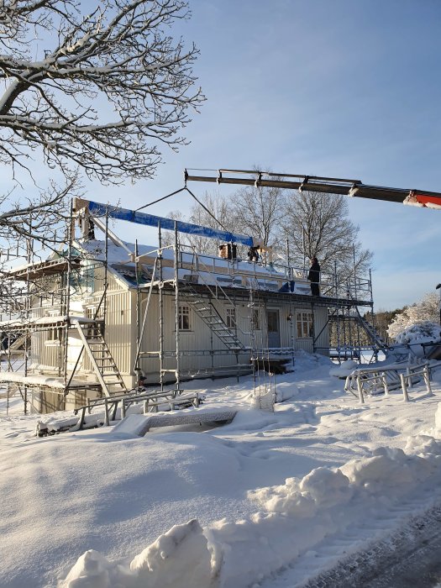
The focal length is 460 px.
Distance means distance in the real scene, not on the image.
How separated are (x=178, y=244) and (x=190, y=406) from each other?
611cm

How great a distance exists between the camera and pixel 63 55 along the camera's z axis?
6.18m

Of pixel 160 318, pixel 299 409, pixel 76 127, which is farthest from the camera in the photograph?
pixel 160 318

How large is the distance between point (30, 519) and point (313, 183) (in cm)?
913

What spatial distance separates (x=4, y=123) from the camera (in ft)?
20.6

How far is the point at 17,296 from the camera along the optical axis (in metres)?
8.89

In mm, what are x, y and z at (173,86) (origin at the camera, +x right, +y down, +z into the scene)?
(-721, -3186, 7023)

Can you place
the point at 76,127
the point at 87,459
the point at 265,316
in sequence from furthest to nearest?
1. the point at 265,316
2. the point at 76,127
3. the point at 87,459

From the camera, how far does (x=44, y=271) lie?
19.5m

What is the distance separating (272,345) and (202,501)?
18449mm

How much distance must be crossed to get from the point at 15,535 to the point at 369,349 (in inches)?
901

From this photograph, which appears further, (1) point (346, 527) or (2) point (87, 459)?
(2) point (87, 459)

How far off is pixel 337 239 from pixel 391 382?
2627 cm

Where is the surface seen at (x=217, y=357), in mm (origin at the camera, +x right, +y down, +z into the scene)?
(-142, 2674, 19328)

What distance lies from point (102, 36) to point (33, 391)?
62.7ft

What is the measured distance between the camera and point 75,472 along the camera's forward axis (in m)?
4.43

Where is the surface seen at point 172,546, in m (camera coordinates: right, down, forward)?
(-0.30, 1.60, 2.91)

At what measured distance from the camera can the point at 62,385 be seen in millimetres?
15891

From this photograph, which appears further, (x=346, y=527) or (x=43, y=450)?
(x=43, y=450)

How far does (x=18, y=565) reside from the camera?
294 centimetres

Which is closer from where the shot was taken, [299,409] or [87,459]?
[87,459]

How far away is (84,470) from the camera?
14.7 ft

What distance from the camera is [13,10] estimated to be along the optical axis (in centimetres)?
595
